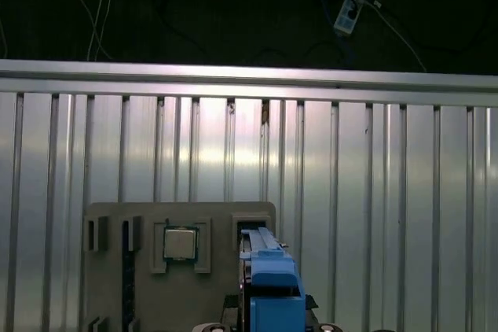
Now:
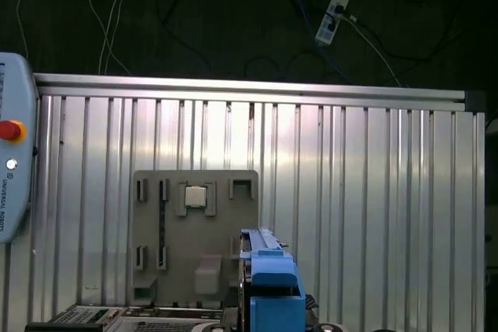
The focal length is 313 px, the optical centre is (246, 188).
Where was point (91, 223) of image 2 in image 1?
[25, 281]
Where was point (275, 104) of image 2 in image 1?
[300, 101]
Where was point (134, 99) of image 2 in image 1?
[90, 96]
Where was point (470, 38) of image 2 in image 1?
out of view
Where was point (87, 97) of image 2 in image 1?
[20, 93]
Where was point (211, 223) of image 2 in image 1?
[204, 284]
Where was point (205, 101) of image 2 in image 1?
[195, 98]
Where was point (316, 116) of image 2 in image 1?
[363, 118]
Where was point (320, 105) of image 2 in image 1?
[369, 103]
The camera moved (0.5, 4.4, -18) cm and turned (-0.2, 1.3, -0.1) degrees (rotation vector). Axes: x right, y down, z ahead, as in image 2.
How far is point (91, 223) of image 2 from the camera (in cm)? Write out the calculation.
Same point in image 1: (25, 281)
Lens distortion: small
Corrected for the turn = (25, 281) rotated by (0.2, -1.3, 0.1) degrees = (14, 281)
Shift in x = 14 - 91 = -77 px
Pixels from centre = 14 - 246 = -232 px
Depth = (focal length × move right - pixels from centre × move ahead) / shift = (313 × 0.5 - (-232) × (-18)) / (-77) = (156.5 - 4176) / (-77) = -4019.5 / (-77) = 52.2 cm
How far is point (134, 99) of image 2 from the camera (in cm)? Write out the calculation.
Same point in image 1: (90, 96)
Lens distortion: small
Corrected for the turn = (90, 96) rotated by (0.2, -1.3, 0.1) degrees = (81, 93)
Shift in x = 81 - 134 = -53 px
Pixels from centre = 81 - 246 = -165 px
Depth = (focal length × move right - pixels from centre × move ahead) / shift = (313 × 0.5 - (-165) × (-18)) / (-53) = (156.5 - 2970) / (-53) = -2813.5 / (-53) = 53.1 cm
